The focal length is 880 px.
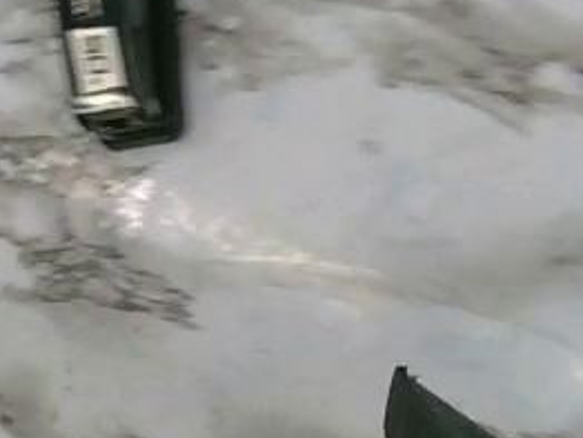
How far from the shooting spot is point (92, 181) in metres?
0.304

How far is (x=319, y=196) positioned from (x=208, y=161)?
0.040 meters

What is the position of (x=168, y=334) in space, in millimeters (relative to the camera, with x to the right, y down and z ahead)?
(-42, 39, 291)

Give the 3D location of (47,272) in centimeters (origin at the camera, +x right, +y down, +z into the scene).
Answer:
(-8.6, 1.9, 30.3)

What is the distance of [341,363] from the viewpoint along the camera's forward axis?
0.278 metres

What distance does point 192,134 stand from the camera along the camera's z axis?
29.9 centimetres

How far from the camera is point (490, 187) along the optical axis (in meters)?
0.277

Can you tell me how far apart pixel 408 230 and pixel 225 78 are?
0.263 ft

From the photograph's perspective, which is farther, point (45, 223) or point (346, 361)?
point (45, 223)

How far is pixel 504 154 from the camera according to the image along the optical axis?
278 millimetres

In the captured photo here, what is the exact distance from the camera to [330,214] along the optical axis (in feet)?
0.938

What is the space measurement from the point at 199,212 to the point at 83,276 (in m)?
0.047

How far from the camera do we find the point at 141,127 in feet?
0.946

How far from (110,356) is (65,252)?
0.040 meters

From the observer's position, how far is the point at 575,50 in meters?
0.278

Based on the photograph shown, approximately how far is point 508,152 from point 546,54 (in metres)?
0.032

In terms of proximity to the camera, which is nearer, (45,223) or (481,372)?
(481,372)

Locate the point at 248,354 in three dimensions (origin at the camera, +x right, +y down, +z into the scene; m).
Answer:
(-0.015, 0.045, 0.285)

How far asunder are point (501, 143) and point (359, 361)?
0.265ft

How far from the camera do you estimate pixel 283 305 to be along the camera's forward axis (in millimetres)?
285

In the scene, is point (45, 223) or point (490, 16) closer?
point (490, 16)
